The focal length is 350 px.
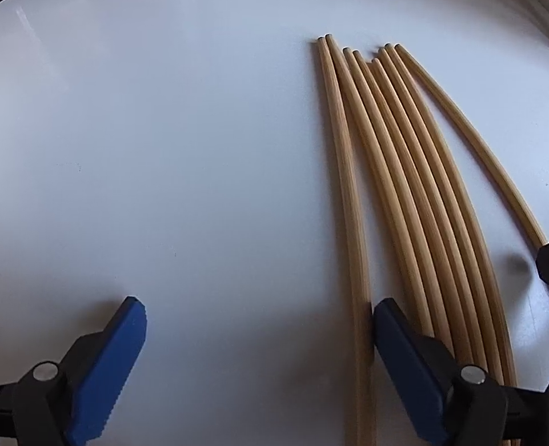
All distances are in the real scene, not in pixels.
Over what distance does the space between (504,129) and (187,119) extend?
6.52 inches

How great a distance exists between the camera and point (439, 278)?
0.125 m

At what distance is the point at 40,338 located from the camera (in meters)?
0.111

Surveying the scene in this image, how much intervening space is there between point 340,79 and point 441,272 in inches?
3.92

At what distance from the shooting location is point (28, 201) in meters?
0.130

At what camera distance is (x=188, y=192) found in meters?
0.136

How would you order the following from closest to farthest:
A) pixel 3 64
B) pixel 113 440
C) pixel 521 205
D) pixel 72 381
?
1. pixel 72 381
2. pixel 113 440
3. pixel 521 205
4. pixel 3 64

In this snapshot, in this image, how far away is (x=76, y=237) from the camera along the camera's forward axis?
0.126m

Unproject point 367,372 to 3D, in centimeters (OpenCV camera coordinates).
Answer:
(3.4, 5.4, 11.5)

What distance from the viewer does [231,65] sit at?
0.160m

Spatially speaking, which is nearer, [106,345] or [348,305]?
[106,345]

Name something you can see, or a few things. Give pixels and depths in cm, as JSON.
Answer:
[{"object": "white countertop", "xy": [175, 113], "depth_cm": 14.8}]

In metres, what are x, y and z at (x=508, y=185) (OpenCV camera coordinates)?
(0.113, -0.017, 0.142)

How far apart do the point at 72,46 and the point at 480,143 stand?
23.3cm

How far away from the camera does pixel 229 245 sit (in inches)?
5.07

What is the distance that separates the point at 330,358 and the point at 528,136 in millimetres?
163

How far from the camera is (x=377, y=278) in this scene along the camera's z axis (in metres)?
0.127

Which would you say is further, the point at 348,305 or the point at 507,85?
the point at 507,85
